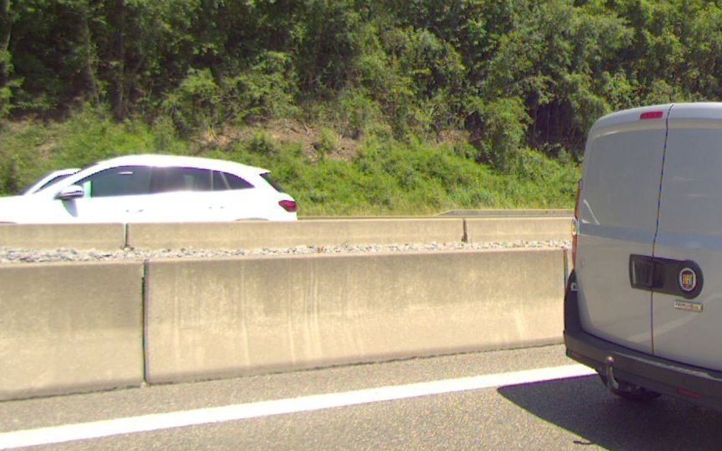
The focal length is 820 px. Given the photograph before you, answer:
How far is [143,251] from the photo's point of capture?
754 centimetres

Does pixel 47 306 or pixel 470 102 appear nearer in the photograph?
pixel 47 306

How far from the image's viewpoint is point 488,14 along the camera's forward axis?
3914cm

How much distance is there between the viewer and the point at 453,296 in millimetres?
6906

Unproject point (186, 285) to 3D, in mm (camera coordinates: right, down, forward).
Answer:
(-1201, 400, 6263)

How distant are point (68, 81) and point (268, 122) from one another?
7964 mm

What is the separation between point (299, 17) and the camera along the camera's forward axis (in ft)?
126

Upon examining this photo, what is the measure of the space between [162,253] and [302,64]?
32.3 metres

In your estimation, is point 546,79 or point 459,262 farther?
point 546,79

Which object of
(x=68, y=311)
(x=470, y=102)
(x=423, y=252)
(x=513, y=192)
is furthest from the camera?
(x=470, y=102)

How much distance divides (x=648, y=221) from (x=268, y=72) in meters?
33.2

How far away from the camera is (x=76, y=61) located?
1491 inches

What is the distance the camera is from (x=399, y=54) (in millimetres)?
39139

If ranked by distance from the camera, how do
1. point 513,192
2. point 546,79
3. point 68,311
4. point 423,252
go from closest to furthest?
point 513,192, point 68,311, point 423,252, point 546,79

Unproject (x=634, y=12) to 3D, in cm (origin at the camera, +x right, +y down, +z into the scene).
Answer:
(1478, -1114, 4228)

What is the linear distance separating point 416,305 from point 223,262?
1550 mm

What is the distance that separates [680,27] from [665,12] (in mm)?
1339

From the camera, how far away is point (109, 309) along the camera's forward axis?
19.8 feet

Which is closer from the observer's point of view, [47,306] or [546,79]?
[47,306]

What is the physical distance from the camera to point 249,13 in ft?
123

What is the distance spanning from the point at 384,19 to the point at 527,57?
7.66 m

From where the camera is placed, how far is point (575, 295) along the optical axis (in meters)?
4.13

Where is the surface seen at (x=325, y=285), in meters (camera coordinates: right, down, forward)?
(-0.25, 0.44, 6.59)
